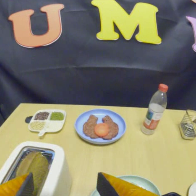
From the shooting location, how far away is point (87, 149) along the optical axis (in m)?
0.452

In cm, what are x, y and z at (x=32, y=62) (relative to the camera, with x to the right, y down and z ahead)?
(-35.6, -24.6, 67.8)

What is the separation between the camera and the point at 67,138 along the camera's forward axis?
0.495m

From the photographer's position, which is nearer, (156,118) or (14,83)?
(156,118)

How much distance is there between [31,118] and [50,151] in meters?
0.405

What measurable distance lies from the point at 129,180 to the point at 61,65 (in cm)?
69.0

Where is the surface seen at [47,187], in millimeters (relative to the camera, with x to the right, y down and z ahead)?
(-74, 165, 161)

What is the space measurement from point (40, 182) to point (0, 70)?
79.1 centimetres

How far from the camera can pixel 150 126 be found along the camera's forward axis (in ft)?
1.673

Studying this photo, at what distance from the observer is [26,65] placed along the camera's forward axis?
67.8cm

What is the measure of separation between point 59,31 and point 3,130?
64.9 cm

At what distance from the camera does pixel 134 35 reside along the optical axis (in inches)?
25.65

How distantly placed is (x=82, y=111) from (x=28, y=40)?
54.0 cm

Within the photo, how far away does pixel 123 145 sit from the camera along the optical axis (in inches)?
18.80

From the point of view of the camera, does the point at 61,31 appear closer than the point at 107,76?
Yes

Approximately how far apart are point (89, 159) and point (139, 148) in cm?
19.6

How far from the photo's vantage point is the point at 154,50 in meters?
0.686

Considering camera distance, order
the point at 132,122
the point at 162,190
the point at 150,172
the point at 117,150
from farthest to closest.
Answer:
the point at 132,122, the point at 117,150, the point at 150,172, the point at 162,190

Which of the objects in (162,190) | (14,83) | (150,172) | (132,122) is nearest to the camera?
(162,190)

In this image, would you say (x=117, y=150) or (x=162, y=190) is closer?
(x=162, y=190)

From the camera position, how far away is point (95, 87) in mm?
791

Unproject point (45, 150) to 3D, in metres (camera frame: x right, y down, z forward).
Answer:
(-0.108, 0.127, 0.248)

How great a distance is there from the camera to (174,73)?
74.2 cm
